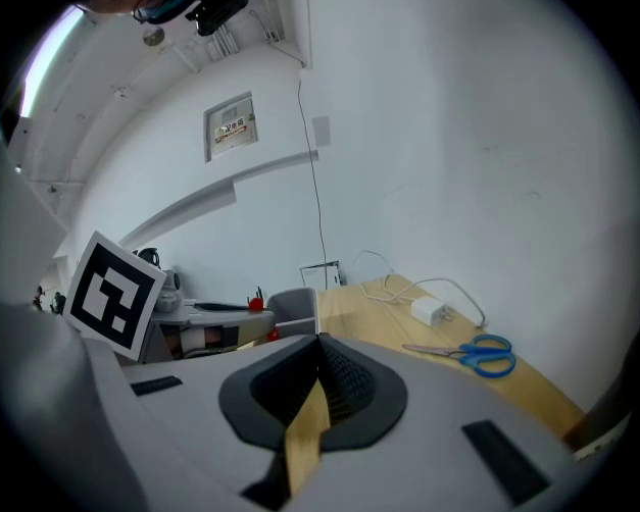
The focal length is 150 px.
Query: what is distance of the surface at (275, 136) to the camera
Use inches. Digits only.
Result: 36.0
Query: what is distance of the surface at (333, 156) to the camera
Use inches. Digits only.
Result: 36.9
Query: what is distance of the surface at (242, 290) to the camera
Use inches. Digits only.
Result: 49.7
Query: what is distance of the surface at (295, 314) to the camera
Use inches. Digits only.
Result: 10.9
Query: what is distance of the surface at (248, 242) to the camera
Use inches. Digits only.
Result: 43.7
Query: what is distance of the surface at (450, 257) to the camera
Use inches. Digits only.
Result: 8.8
